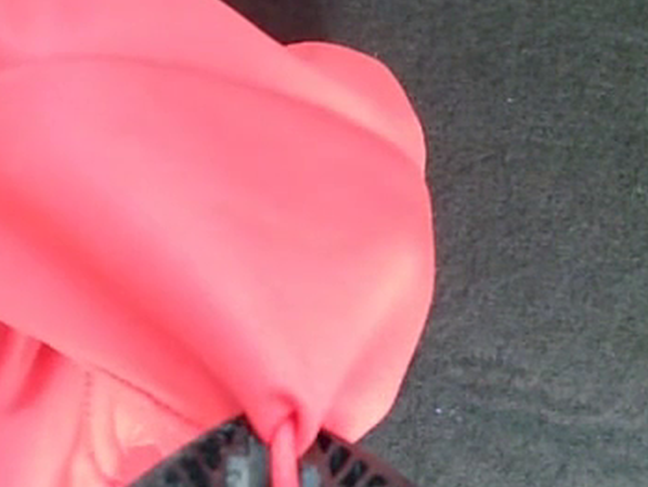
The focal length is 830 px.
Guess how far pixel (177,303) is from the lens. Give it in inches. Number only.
5.4
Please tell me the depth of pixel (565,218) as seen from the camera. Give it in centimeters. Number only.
23.0
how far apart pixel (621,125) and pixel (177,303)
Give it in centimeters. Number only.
14.2
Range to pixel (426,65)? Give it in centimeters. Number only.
22.3
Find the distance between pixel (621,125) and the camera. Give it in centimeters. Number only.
22.7
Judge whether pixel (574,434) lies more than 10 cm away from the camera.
Yep
